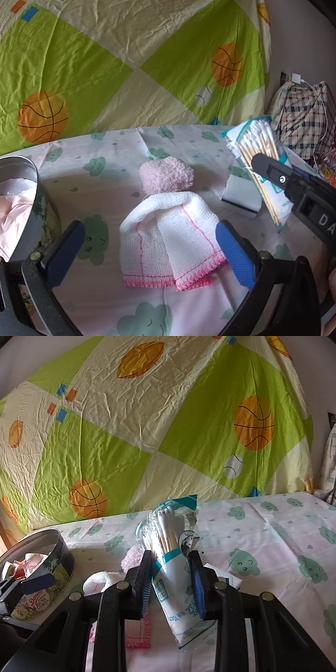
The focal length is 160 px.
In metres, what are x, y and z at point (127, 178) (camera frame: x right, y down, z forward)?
(-0.066, 0.016, 0.249)

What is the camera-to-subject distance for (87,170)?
10.23 inches

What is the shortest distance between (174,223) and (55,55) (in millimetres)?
397

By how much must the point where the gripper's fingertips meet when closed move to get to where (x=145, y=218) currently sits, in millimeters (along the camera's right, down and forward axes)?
(-7, 8, 22)

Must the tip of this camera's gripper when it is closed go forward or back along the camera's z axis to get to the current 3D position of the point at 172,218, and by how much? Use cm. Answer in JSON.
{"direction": "forward", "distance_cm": 2.3}

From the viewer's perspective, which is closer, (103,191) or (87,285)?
(87,285)

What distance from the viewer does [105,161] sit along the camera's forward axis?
11.28 inches

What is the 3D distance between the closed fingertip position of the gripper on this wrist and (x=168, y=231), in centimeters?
3.2

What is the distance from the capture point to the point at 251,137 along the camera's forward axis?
0.131 metres

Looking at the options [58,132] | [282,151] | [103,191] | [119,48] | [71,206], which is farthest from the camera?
[58,132]

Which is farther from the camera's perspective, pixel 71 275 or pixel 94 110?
pixel 94 110

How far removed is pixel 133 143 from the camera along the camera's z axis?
1.161 ft

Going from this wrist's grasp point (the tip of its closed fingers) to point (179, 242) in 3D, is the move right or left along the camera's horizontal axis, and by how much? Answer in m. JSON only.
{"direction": "right", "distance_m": 0.027}

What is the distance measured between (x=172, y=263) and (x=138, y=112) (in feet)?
1.261

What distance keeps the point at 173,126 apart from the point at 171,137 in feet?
0.224

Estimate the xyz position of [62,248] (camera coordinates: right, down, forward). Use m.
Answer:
(-0.057, 0.044, 0.064)

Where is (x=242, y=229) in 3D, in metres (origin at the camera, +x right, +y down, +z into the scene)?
(0.100, 0.078, 0.180)

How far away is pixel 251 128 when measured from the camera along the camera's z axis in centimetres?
13.1

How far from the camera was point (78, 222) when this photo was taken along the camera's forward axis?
0.293 ft

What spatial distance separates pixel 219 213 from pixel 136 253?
121mm

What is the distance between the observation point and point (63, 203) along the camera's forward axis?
7.45 inches

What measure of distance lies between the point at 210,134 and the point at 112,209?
0.345 metres

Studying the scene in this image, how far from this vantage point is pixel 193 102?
17.72 inches

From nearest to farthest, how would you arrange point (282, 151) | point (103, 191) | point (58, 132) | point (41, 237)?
point (41, 237)
point (282, 151)
point (103, 191)
point (58, 132)

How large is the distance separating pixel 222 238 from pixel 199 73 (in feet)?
1.473

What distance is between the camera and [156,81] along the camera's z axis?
375 mm

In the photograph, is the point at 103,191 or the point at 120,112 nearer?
the point at 103,191
